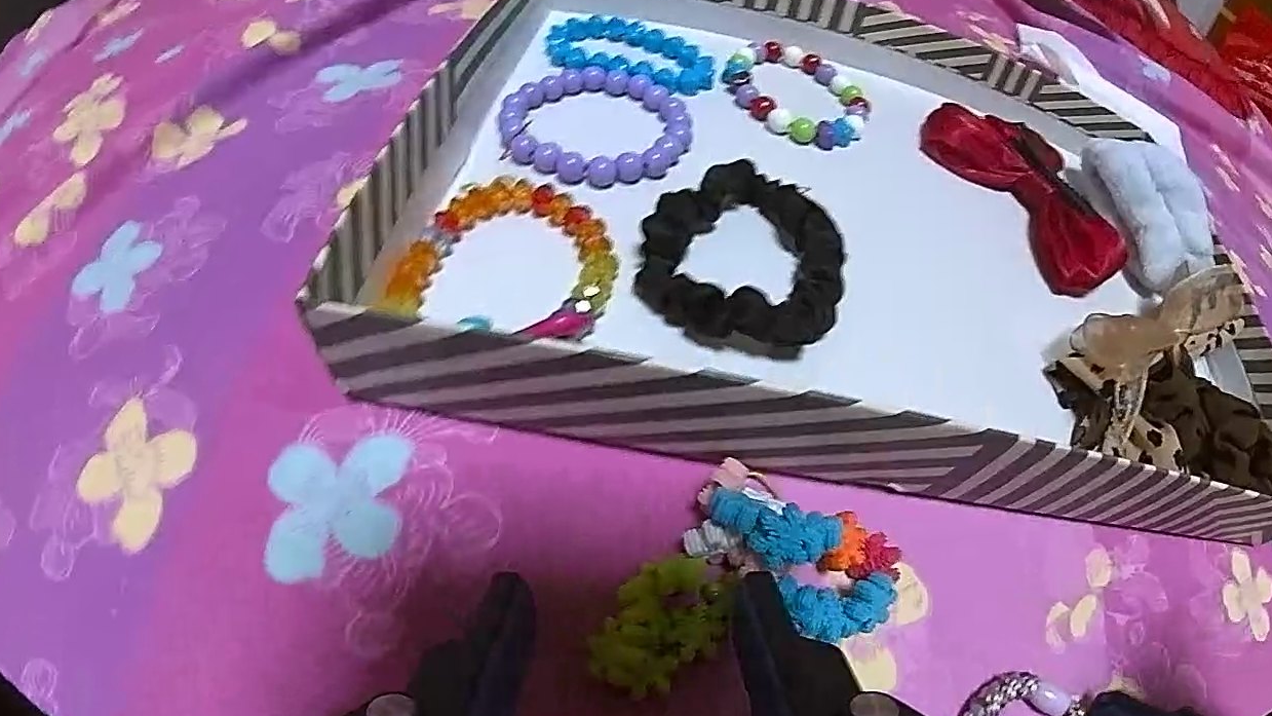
From the image, the width of the green scrunchie @ 657,627 is estimated at 0.023 metres.
From the camera's viewpoint, the farther of the red bow and the pink flowered cloth is the red bow.
The image puts the black scrunchie @ 738,262 at a depth of 0.182 metres.
The green scrunchie @ 657,627 lies at roughly 0.125 metres from the camera.
The image puts the striped box tray at a depth of 0.126 metres.
